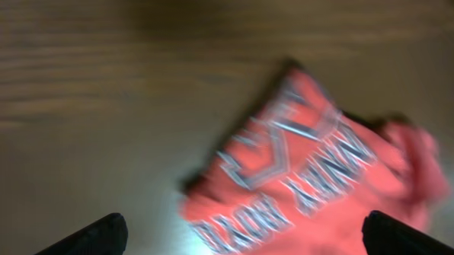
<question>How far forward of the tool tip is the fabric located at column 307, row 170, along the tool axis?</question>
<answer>around 162mm</answer>
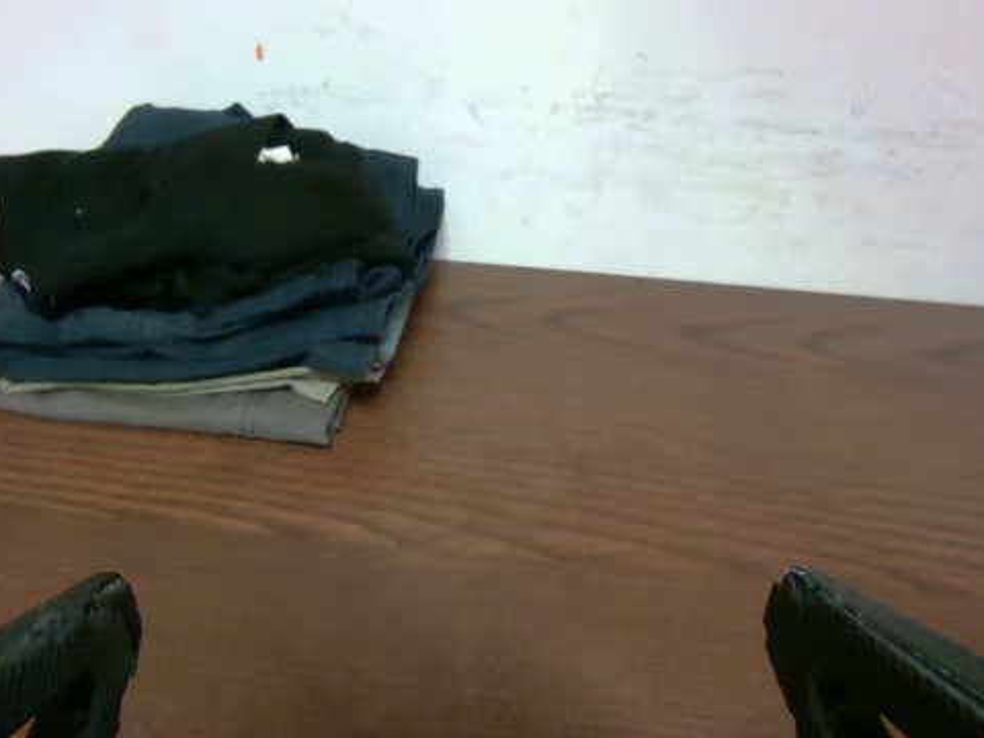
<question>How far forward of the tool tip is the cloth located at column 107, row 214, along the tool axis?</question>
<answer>around 315mm</answer>
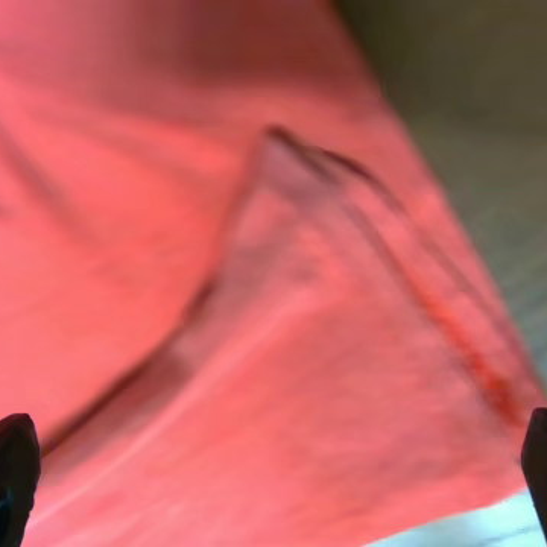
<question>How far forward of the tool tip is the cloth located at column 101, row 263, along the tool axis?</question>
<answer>around 115mm</answer>
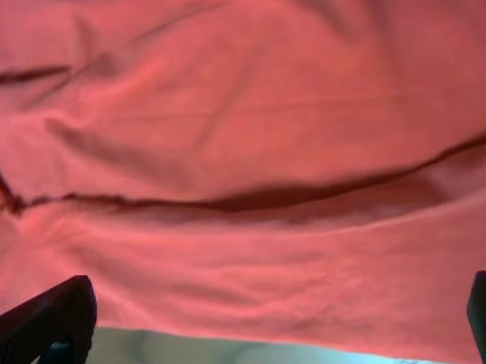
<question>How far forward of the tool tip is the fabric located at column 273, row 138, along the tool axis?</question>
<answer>around 154mm</answer>
